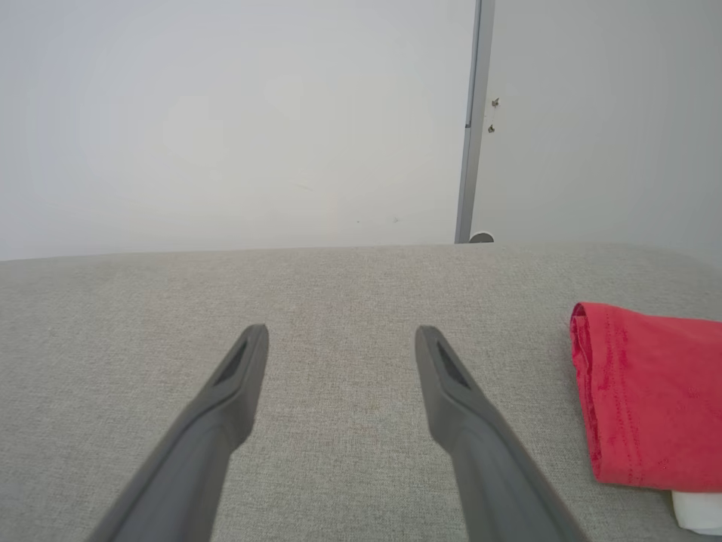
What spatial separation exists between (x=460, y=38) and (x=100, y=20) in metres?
0.503

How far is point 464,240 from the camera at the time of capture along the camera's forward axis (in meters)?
0.705

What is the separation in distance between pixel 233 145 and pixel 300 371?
0.451 m

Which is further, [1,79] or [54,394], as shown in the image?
[1,79]

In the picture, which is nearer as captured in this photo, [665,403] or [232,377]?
[232,377]

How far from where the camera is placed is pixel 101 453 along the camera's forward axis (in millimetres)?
228

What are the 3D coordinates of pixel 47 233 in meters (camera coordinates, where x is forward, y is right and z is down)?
(0.693, -0.621, -0.073)

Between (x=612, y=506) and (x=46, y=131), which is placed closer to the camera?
(x=612, y=506)

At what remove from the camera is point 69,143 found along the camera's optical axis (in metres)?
0.596

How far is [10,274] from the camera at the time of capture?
462 millimetres

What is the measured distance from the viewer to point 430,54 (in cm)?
51.3

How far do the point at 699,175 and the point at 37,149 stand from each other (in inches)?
45.27

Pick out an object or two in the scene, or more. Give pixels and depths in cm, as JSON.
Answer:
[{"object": "garment", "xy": [692, 400], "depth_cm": 21.1}]

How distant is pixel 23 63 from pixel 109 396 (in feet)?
1.954

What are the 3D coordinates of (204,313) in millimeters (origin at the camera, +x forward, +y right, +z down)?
(342, -147, 40)

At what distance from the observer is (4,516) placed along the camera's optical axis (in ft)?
0.652

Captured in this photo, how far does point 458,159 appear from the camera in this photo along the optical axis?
1.943ft

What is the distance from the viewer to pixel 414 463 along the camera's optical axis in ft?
0.730
